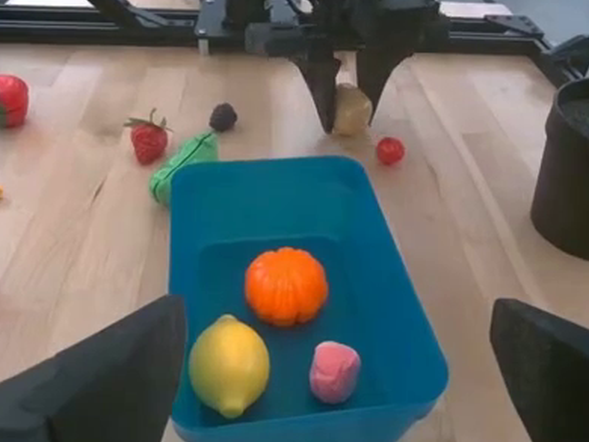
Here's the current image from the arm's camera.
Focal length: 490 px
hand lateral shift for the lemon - left 1.6 inches
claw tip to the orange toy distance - 7.5 inches
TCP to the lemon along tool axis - 4.7 inches
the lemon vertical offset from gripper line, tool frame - down 3.4 inches
